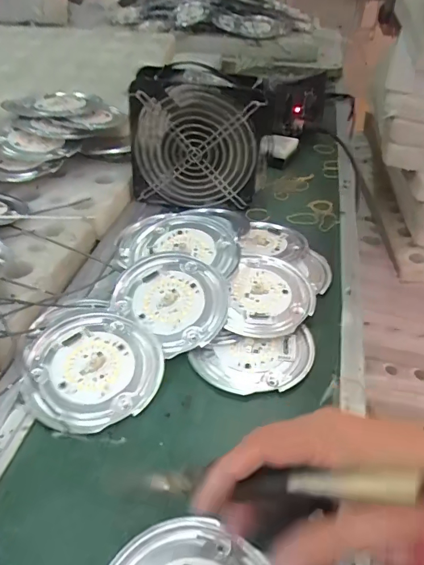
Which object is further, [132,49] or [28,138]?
[132,49]

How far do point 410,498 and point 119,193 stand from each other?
0.441m

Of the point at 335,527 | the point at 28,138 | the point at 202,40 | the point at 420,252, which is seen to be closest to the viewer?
the point at 335,527

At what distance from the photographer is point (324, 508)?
222mm

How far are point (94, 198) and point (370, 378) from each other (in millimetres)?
733

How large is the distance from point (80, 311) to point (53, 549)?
0.614 ft

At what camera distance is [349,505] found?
0.723 ft

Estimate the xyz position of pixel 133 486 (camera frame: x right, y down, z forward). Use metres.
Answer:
(-0.046, 0.120, 0.261)

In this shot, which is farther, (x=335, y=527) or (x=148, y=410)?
(x=148, y=410)

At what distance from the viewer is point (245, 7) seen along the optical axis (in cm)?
115.9

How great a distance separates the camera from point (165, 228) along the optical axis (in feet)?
1.530

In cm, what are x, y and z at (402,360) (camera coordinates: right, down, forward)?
(42.7, 17.4, 99.3)

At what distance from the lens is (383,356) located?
97.5cm

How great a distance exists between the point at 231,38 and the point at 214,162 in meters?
0.733

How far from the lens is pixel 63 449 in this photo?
306 millimetres

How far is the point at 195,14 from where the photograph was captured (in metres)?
1.100

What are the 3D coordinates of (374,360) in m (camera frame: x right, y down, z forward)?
(0.359, 0.173, 0.980)

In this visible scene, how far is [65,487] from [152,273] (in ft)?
0.637

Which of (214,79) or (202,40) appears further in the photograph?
(202,40)

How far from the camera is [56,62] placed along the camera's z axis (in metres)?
0.779

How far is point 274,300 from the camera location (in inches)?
16.19

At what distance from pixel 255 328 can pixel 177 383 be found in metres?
0.084

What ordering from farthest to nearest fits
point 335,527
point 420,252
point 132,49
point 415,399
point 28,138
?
1. point 415,399
2. point 132,49
3. point 420,252
4. point 28,138
5. point 335,527
